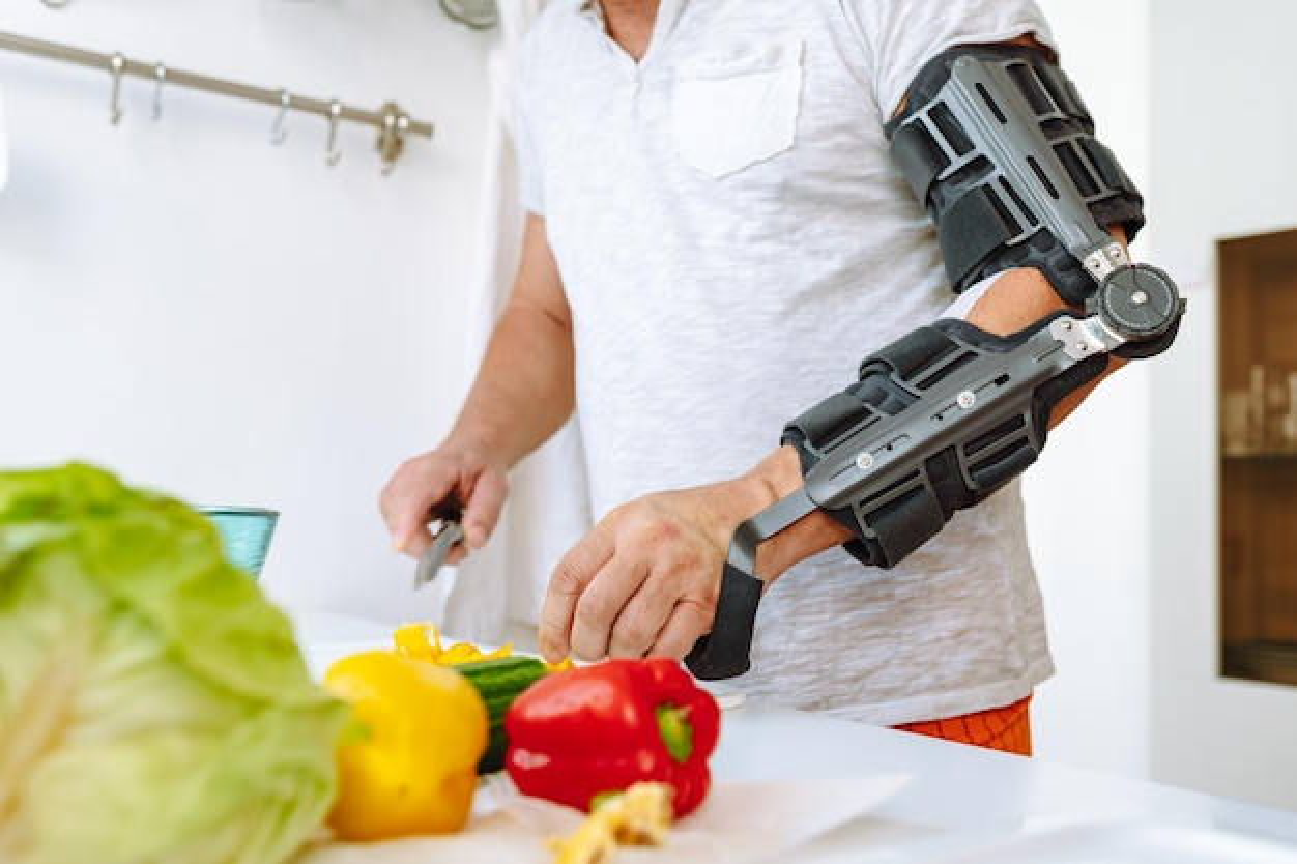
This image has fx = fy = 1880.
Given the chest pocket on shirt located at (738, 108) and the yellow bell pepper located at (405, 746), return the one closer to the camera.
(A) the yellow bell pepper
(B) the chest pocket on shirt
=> A
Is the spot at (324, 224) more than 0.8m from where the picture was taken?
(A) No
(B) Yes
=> B
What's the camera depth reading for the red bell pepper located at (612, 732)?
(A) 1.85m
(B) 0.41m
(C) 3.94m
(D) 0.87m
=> D
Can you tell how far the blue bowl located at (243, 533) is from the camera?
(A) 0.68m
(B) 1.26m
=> B
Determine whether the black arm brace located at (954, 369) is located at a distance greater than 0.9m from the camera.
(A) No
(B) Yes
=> B
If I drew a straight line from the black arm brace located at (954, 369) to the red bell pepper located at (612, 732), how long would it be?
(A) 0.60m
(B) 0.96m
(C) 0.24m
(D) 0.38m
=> D
